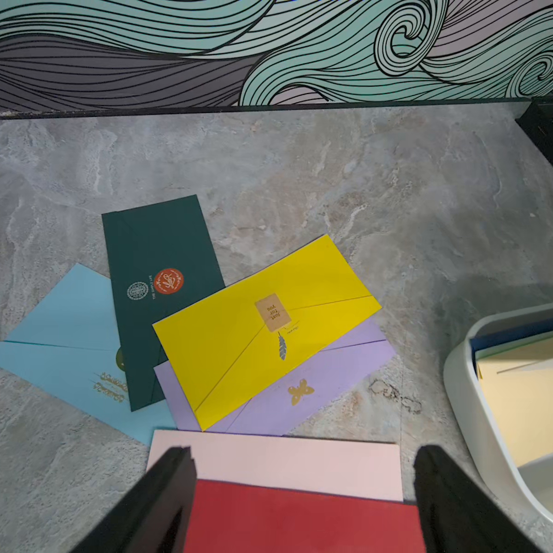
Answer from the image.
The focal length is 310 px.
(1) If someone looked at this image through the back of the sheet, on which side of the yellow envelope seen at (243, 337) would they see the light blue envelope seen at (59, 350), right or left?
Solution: right
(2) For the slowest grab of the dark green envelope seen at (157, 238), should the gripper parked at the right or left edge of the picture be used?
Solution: right
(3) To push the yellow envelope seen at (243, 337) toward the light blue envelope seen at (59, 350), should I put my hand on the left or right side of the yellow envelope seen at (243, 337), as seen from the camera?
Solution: right
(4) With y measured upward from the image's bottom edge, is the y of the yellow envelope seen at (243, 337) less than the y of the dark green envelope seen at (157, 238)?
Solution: yes
